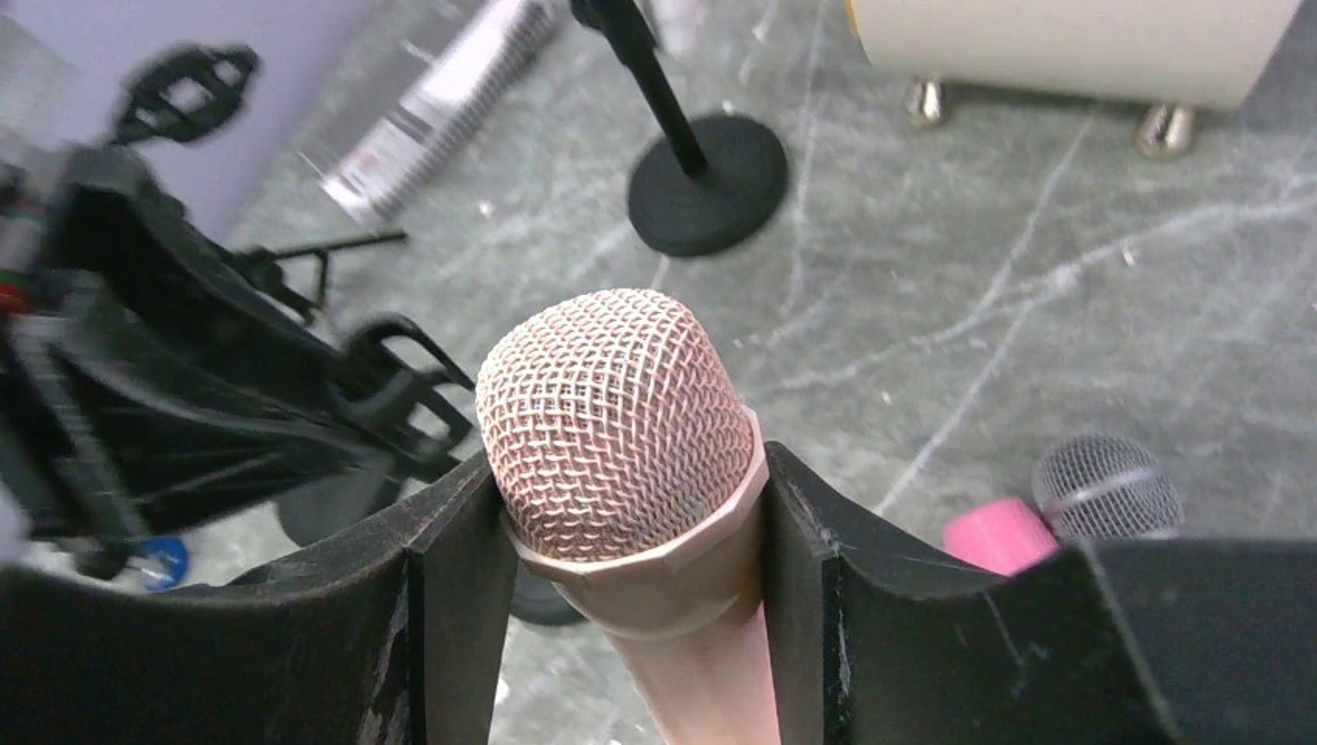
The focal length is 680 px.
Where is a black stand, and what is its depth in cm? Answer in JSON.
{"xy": [710, 177], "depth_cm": 44.0}
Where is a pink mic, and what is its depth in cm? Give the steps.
Pixel: (623, 443)
Endpoints: (522, 559), (758, 500)
Apparent size = sqrt((758 - 522)^2 + (559 - 500)^2) = 243 px
Real size: about 4.2 cm
Distance = focal length * real size / apparent size = 680 * 4.2 / 243 = 11.8 cm
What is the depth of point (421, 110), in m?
0.608
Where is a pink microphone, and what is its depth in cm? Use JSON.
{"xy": [999, 539], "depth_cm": 27.3}
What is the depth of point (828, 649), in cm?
8.1
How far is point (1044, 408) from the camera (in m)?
0.325
